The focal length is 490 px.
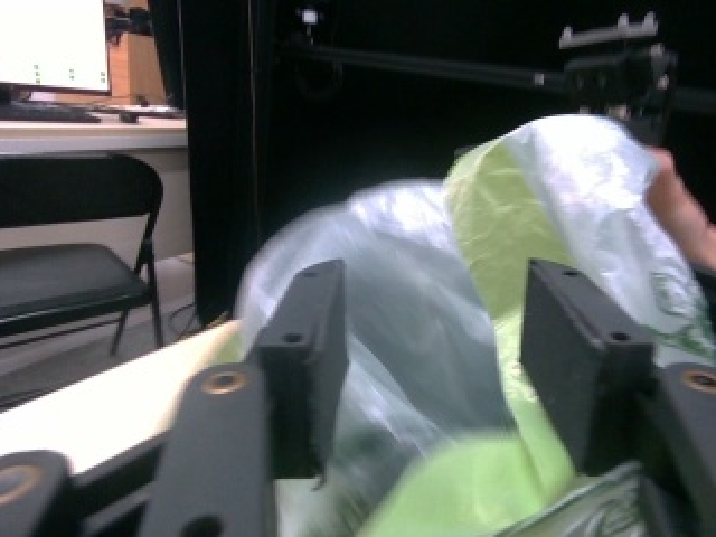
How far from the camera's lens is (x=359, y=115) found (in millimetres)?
1520

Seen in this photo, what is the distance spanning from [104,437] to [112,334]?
1.495m

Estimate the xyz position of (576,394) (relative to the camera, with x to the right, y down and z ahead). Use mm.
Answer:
(36, 21, 78)

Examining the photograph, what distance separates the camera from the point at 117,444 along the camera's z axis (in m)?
0.454

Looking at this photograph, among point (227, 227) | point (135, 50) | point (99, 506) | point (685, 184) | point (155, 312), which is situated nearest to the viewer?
point (99, 506)

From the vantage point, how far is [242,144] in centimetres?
161.2

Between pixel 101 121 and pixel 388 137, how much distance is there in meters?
0.938

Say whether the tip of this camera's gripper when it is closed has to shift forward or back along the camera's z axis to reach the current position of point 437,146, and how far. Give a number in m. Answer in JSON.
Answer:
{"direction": "forward", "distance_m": 1.273}

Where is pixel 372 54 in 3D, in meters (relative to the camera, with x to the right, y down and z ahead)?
(0.044, -0.620, 1.404)

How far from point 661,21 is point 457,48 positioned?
19.19 inches

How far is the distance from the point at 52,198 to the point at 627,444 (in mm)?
1226

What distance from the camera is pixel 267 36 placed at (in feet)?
4.992

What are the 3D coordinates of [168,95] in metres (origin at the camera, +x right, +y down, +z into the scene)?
(-0.834, -0.769, 2.203)

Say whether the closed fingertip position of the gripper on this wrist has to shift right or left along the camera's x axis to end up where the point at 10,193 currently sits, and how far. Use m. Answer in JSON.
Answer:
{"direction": "left", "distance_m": 0.711}

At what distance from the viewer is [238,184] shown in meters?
1.656

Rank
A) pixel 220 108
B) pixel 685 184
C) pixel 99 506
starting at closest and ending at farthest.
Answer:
pixel 99 506, pixel 685 184, pixel 220 108

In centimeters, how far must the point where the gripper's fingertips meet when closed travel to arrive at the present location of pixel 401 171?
140.1

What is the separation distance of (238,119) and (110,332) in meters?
0.911

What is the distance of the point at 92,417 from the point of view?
0.484 m

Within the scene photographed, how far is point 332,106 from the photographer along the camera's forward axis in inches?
61.91

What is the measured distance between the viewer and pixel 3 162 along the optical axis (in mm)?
963

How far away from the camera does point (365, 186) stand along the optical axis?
1.566 meters

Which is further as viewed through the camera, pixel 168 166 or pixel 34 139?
pixel 168 166

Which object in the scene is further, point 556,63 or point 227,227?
point 227,227

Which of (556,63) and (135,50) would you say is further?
(135,50)

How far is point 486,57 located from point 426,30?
0.202 m

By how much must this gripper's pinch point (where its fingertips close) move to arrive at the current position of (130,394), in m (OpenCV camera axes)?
(-0.254, 0.125, 0.409)
